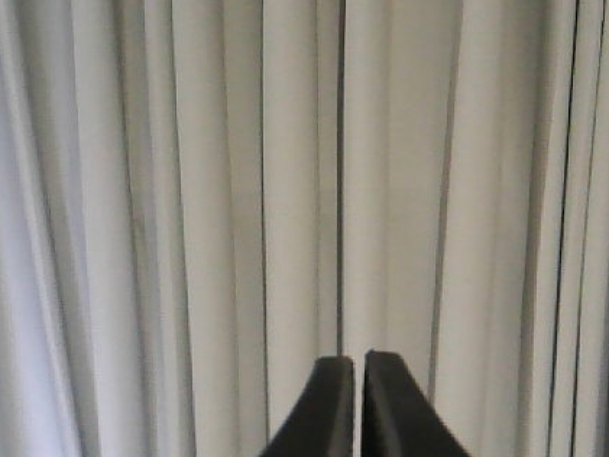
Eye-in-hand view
Operator: What's the depth of pixel (378, 275) in this frame (mm)? Digits only.
Robot: 1005
Operator: What's the depth of pixel (593, 376) in this frame (mm)? Digits only.
Robot: 1010
Operator: What's the depth of pixel (385, 344) in this frame (mm)? Digits only.
Robot: 1041
Operator: What's the depth of pixel (178, 423) in this frame (mm)? Digits only.
Robot: 1051
Operator: What's the depth of pixel (418, 362) in this frame (mm)? Digits only.
Robot: 1064
Operator: What's the depth of pixel (35, 450) in this frame (mm)? Digits only.
Robot: 1046
Operator: Checking: how far is pixel (240, 428) from my camera right now (mm)? Digits only.
Robot: 1073
